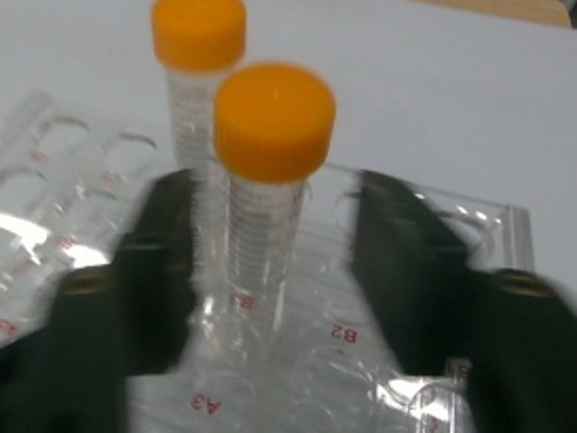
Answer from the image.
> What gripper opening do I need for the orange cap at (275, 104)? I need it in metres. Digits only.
0.019
